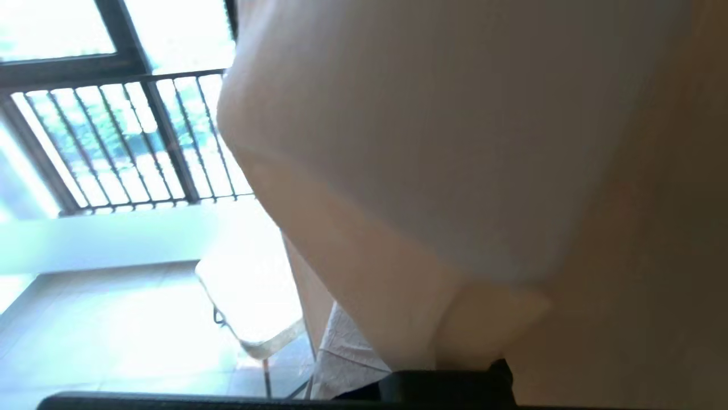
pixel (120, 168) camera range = 1.88 m
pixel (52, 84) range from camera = 1.66 m
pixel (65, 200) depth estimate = 1.97 m
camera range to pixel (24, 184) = 1.83 m
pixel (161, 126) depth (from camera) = 1.75 m
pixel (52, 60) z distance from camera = 1.61 m
